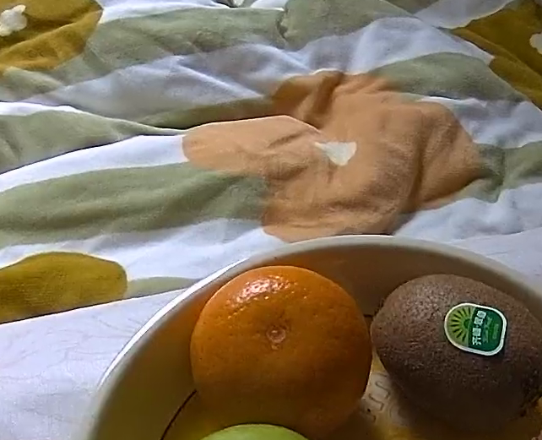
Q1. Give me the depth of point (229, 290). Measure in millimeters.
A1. 202 mm.

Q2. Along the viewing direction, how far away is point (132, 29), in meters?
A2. 0.699 m.

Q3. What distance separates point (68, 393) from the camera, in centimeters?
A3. 22.8 cm.

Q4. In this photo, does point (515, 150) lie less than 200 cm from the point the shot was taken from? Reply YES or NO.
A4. YES.

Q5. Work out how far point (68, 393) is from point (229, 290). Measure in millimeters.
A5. 82 mm.

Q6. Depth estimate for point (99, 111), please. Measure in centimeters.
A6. 68.1 cm.

